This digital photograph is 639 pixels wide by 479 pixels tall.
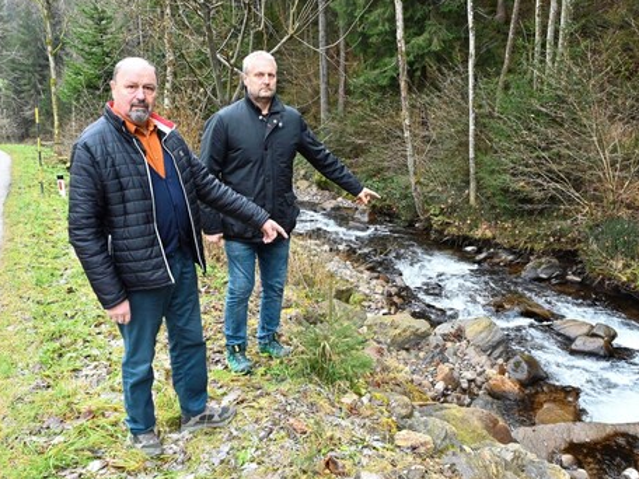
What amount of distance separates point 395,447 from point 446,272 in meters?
7.64

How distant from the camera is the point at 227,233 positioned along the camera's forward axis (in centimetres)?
383

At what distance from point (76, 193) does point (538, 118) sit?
10.6m

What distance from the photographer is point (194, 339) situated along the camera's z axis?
127 inches

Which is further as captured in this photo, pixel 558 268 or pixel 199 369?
pixel 558 268

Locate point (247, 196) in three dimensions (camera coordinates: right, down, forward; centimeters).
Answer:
(-51, -30, 380)

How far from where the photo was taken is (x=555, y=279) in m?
9.92

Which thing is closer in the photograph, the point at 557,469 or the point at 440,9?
the point at 557,469

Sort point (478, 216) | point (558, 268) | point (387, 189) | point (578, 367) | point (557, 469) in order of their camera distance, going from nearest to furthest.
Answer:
point (557, 469) → point (578, 367) → point (558, 268) → point (478, 216) → point (387, 189)

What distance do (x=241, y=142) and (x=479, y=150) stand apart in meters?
10.6

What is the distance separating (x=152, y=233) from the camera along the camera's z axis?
2.79 metres

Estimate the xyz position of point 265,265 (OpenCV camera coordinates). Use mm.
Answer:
(-413, 199, 4094)

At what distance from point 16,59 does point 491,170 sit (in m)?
45.2

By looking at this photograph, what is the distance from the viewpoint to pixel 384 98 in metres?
17.6

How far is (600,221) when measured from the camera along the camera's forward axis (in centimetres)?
1019

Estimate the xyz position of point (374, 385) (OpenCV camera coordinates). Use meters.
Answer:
(0.49, 1.30, 4.71)

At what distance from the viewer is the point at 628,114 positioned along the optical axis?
10684 mm

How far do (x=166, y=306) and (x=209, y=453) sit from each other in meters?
0.95

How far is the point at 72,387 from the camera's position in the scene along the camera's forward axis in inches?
158

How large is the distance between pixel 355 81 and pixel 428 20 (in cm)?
303

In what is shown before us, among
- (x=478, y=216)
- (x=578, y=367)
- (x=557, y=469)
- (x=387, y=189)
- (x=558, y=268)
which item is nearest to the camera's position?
(x=557, y=469)

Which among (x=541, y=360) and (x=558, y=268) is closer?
(x=541, y=360)

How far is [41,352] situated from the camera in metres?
4.66
